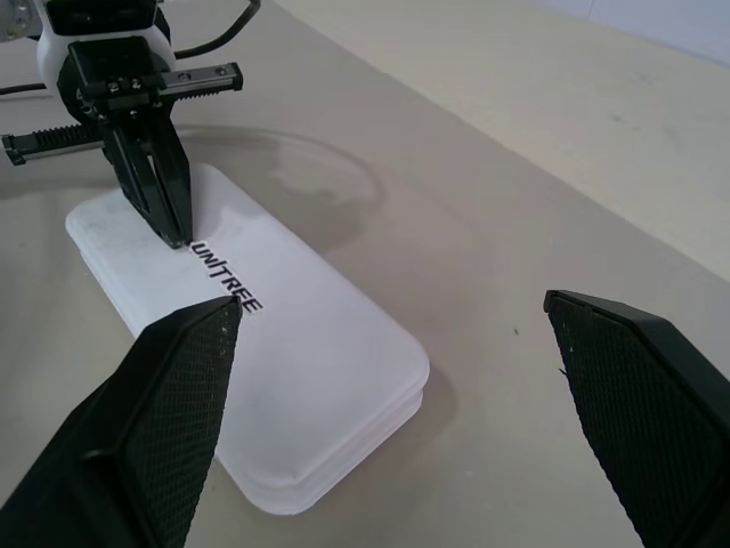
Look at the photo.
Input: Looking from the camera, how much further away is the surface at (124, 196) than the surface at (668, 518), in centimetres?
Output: 18.4
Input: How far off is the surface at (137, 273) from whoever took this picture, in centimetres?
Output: 20.9
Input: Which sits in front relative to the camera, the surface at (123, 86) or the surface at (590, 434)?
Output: surface at (590, 434)
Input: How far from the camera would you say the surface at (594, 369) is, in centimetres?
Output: 8.2
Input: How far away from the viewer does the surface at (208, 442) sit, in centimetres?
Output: 8.0
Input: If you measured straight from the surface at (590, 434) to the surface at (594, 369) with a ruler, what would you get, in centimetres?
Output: 1.2
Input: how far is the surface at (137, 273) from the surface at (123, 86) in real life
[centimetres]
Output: 9.2
